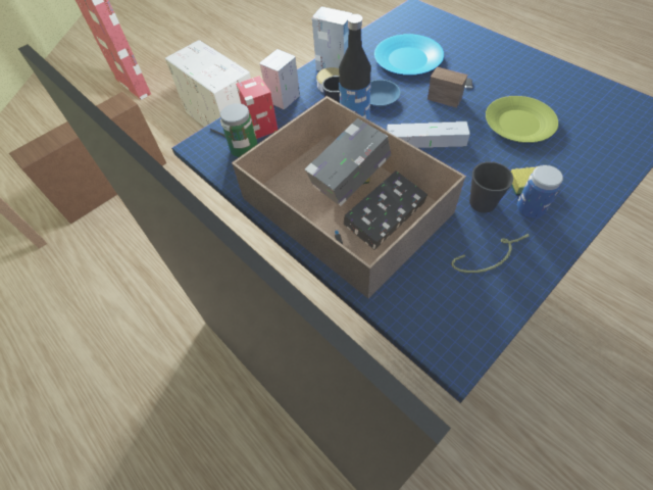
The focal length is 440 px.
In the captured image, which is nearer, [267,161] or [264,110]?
[267,161]

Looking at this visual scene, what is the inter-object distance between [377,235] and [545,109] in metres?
0.621

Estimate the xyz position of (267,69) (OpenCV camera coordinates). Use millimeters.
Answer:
(-155, -463, 1155)

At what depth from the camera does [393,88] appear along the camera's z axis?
1239 millimetres

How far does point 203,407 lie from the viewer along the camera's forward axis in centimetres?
163.2

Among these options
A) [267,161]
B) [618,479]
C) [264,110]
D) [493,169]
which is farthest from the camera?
[618,479]

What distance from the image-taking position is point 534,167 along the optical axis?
102.3 cm

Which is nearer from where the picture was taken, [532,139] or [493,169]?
[493,169]

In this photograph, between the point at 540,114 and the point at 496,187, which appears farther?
the point at 540,114

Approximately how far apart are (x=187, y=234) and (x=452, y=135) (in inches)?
27.85

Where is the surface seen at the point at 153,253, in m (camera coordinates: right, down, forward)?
(-0.807, 0.040, 2.039)

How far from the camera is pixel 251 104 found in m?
1.087

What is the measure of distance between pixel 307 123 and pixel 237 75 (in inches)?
51.35

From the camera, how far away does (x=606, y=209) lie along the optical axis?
98.2 cm

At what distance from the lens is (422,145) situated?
1.115 m

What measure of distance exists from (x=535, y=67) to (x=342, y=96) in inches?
24.90

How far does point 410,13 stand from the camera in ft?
4.859

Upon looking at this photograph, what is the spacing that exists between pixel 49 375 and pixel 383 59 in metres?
1.717

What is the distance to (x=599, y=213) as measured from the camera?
977 millimetres

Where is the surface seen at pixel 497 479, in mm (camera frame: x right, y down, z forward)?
(567, 777, 1450)

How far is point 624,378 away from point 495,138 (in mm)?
1122

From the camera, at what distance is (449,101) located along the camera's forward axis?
1.197m

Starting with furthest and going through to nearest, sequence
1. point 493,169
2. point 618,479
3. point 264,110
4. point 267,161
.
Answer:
point 618,479 > point 264,110 > point 267,161 > point 493,169
